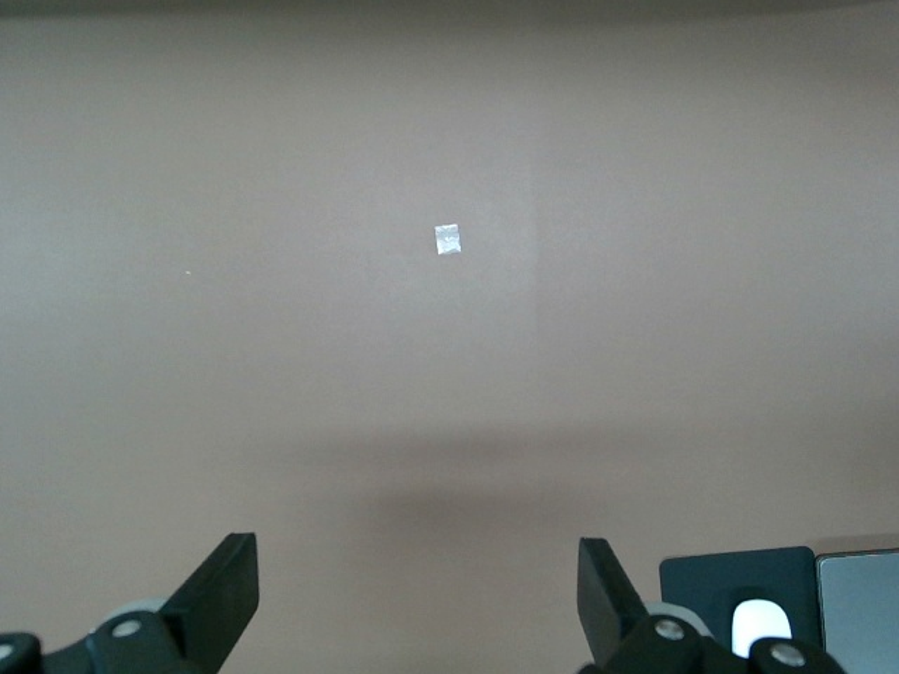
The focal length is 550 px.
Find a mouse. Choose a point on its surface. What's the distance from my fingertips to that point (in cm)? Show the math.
Where the fingertips would meet: at (419, 548), depth ≈ 16.4 cm
Mouse: at (755, 625), depth ≈ 56.5 cm
Ahead = object depth - fingertip depth = 56.5 - 16.4 = 40.1 cm
Right of the fingertips ≈ 32.6 cm
Down from the fingertips ≈ 23.4 cm
Total distance = √(ahead² + right² + down²) = √(40.1² + 32.6² + 23.4²) = 56.7 cm
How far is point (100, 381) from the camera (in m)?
0.590
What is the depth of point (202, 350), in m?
0.585
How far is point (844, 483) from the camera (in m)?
0.569
